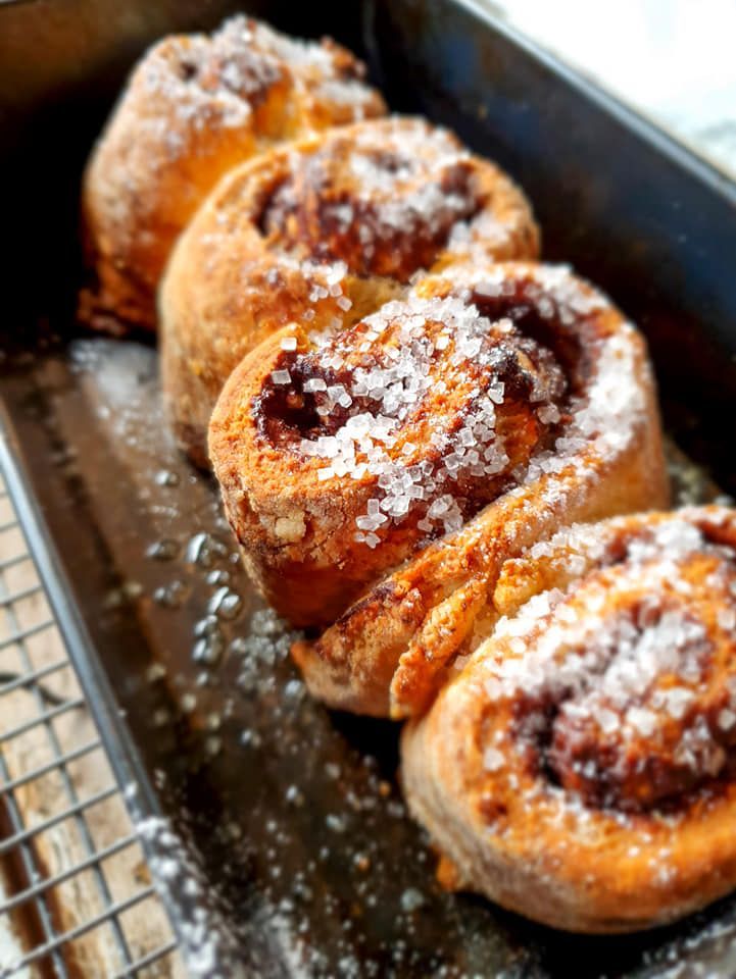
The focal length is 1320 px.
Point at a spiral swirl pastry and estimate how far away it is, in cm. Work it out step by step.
Pixel: (428, 464)
Edges: (268, 599), (611, 308)
Size in the image = √((611 − 268)² + (599 − 308)²) = 450 px
True size ≈ 8.0 cm
Depth = focal length × true size ÷ size in the image = 1320 × 8.0 ÷ 450 = 23.5 cm
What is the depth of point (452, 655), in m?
0.23
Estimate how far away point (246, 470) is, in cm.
23.2
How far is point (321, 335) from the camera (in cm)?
23.6
